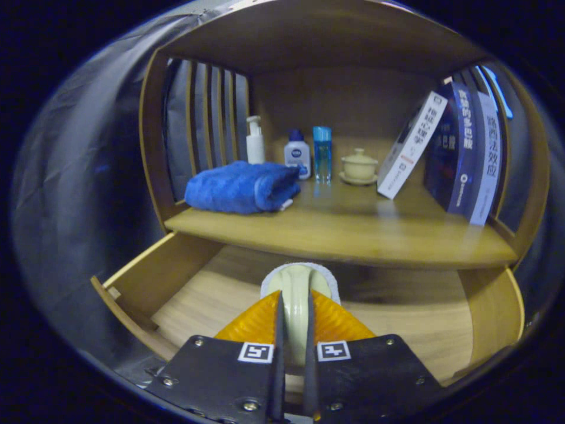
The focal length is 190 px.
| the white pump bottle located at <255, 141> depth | 41.9 cm |
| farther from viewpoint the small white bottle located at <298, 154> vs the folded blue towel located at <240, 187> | the small white bottle |
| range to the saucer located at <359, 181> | 36.1 cm |
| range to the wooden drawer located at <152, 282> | 22.7 cm |
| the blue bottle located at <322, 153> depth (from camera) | 38.4 cm |
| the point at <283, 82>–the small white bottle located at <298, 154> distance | 25.5 cm |
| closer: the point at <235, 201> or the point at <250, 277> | the point at <235, 201> |
